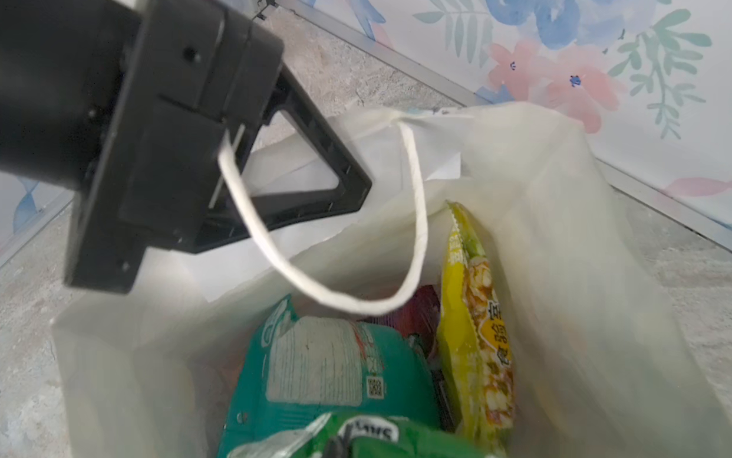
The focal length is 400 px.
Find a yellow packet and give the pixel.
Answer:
(478, 345)

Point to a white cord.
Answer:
[422, 222]

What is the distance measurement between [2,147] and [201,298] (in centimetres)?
9.9

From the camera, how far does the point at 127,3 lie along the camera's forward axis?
0.300ft

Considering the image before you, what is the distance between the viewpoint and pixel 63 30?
0.085 m

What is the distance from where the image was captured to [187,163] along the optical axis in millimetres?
86

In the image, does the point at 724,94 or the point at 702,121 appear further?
the point at 702,121

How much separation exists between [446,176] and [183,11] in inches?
5.56

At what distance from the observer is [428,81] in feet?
1.696

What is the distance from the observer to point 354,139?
16.2cm

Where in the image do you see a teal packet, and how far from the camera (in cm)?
(322, 369), 22.4 cm

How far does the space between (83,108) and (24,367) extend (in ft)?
1.380

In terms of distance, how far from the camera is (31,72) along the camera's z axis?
8.3 centimetres

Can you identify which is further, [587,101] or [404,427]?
[587,101]

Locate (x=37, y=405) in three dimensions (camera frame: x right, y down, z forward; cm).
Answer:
(-31.1, 15.6, 35.9)

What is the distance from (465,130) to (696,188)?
1.341ft

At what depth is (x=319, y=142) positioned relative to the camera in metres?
0.146

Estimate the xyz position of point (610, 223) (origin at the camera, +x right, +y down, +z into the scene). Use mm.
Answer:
(84, -2, 140)

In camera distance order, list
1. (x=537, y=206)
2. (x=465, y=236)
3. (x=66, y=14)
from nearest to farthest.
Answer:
(x=66, y=14), (x=537, y=206), (x=465, y=236)

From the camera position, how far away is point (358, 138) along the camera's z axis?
0.162 meters
